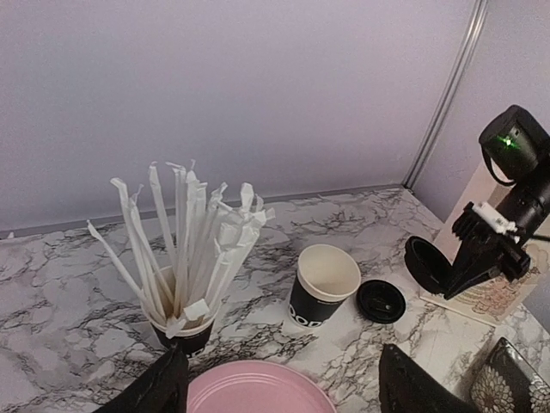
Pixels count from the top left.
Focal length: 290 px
need width of the cup near (329, 274)
In cm, please.
About 7.5 cm.
Which one is less deep in the scene, the cup near (329, 274) or the pink plate?
The pink plate.
How long is the cup near (329, 274), as best you can tell? In cm, please.
About 11.7 cm.
